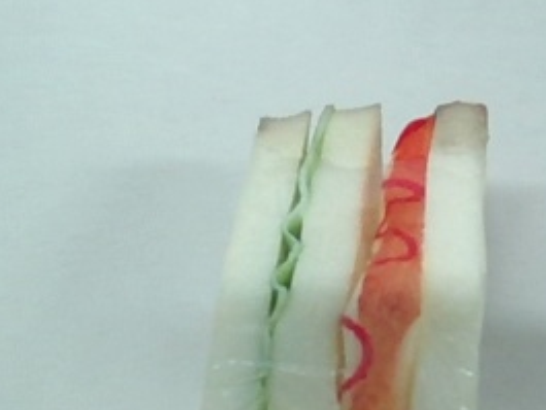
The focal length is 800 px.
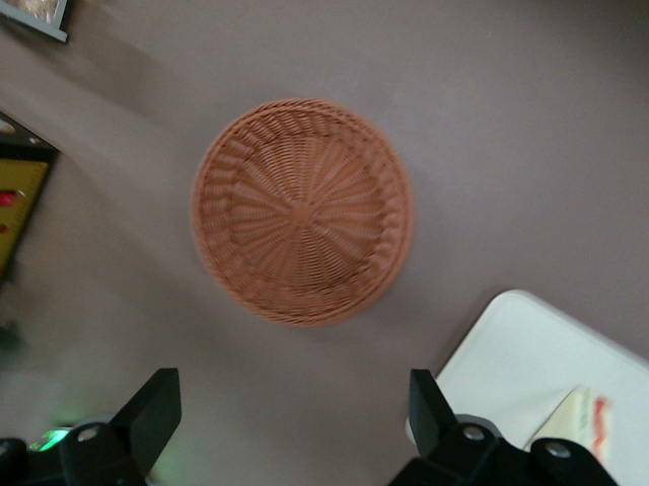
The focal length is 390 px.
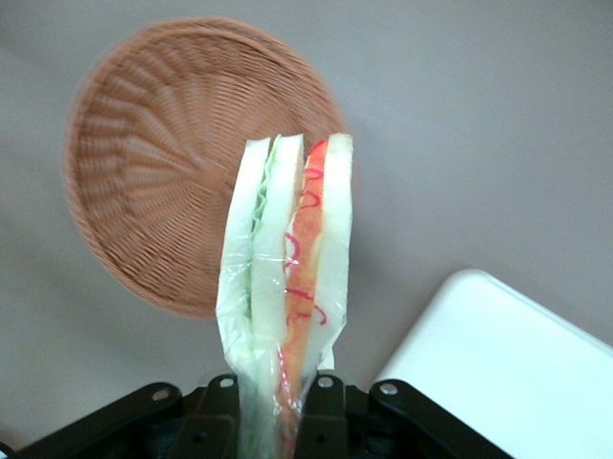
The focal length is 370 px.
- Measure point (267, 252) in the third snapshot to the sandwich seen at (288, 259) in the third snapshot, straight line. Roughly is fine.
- 9 mm
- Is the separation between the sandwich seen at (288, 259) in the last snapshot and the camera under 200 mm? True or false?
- true
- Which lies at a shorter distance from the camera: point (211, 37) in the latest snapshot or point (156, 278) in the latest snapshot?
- point (211, 37) in the latest snapshot
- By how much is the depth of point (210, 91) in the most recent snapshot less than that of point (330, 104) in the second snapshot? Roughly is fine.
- 86 mm
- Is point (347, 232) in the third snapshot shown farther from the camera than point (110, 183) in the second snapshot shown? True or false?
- false
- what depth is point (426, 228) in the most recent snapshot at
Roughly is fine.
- 411 mm
